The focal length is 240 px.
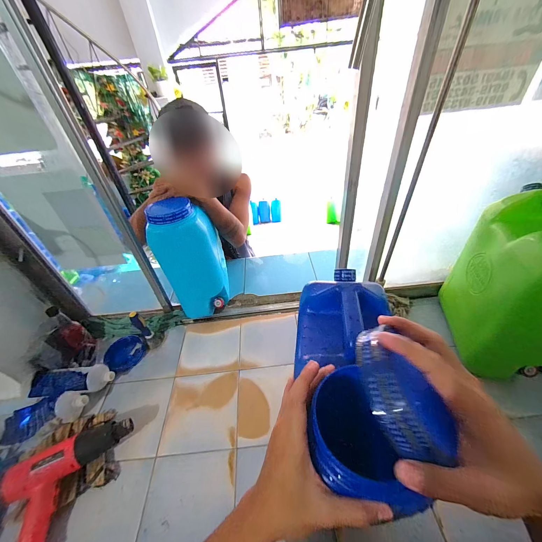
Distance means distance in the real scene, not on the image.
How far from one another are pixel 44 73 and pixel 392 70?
0.676 meters

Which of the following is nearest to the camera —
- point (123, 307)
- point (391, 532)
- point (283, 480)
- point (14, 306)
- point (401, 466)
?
point (401, 466)

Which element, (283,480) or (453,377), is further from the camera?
(283,480)

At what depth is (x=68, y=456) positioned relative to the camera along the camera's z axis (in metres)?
0.531

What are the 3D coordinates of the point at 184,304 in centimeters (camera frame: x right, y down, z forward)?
(-30.2, 11.8, 83.7)

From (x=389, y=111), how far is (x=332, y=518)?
0.692m

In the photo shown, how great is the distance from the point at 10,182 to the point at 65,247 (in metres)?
0.198

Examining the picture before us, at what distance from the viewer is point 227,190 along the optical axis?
0.922m

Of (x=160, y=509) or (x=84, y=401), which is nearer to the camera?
(x=160, y=509)

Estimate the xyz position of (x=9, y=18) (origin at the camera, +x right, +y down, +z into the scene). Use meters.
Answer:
(-0.441, -0.426, 0.404)

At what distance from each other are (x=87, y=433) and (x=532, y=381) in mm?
1136

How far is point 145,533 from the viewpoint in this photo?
0.492m

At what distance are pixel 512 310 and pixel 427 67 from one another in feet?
1.743

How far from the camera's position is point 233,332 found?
0.871m

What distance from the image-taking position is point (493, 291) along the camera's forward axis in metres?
0.570

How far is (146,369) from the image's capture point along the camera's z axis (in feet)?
2.545

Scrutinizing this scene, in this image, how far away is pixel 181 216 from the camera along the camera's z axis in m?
0.633

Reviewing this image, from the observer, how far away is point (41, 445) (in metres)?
0.603

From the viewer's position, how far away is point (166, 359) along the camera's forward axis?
0.789 meters

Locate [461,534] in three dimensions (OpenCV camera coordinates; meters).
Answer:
(0.354, 0.489, 0.445)

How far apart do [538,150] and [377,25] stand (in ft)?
1.657

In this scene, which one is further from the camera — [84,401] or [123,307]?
[123,307]

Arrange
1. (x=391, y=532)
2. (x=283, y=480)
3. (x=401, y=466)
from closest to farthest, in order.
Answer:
(x=401, y=466) → (x=283, y=480) → (x=391, y=532)
